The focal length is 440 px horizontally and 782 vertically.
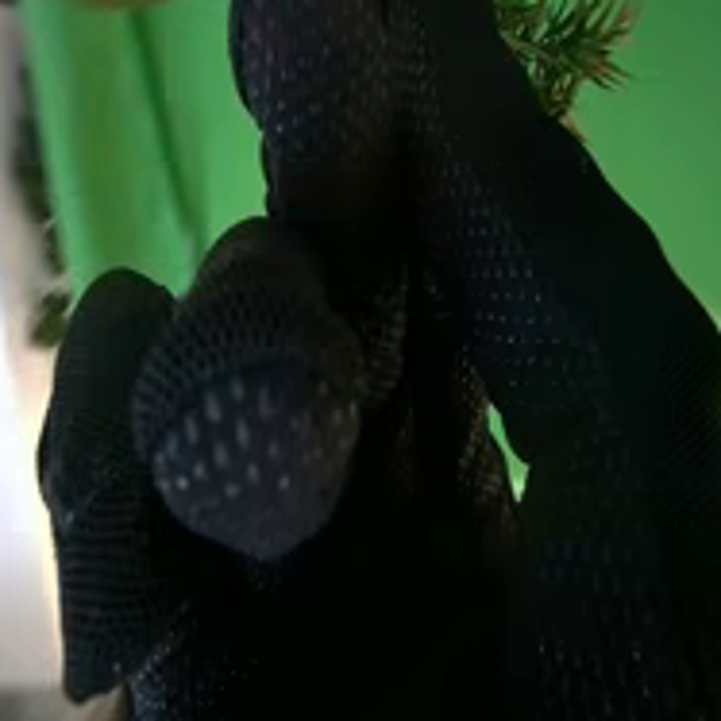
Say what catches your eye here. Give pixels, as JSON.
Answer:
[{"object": "green sprig", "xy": [572, 48]}]

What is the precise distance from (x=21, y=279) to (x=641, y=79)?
2.728 m

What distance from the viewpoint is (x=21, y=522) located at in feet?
7.582

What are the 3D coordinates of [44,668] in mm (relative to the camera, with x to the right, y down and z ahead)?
(-1796, 985, 2451)

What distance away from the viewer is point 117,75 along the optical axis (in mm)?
774

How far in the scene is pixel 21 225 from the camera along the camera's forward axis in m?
2.249

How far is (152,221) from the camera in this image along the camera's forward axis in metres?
0.832

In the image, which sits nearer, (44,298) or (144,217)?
(144,217)

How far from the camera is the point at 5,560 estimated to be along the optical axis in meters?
2.342

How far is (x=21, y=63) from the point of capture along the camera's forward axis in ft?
7.430

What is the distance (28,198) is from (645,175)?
109.16 inches

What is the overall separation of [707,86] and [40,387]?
111.93 inches

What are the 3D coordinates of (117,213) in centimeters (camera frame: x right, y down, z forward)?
(-45.8, -15.6, 80.8)

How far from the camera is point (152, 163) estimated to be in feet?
2.691

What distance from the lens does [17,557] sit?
233.9 centimetres

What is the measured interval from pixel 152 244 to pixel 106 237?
0.262 feet

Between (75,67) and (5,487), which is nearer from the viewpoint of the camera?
(75,67)
